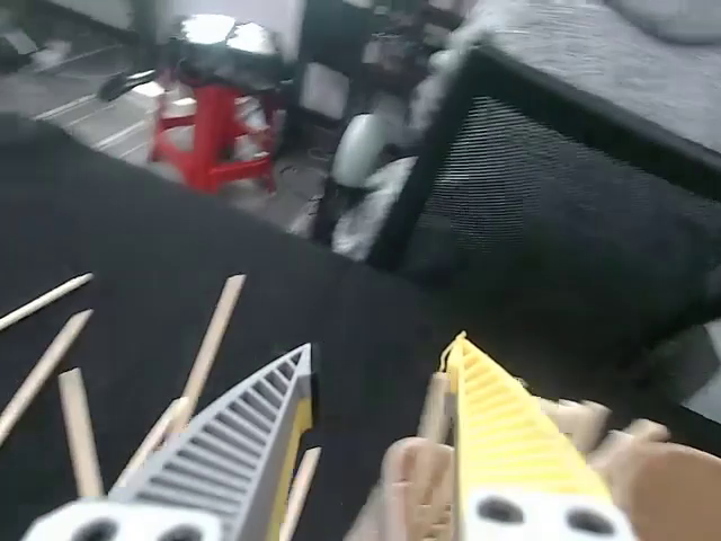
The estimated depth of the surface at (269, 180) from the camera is 1.766 metres.
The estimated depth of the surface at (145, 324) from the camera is 0.380 metres.
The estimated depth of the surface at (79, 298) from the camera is 0.379 metres.
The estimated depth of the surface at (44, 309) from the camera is 0.364 metres.
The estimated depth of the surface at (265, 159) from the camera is 1.704 metres.
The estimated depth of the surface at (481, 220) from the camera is 0.581 metres.
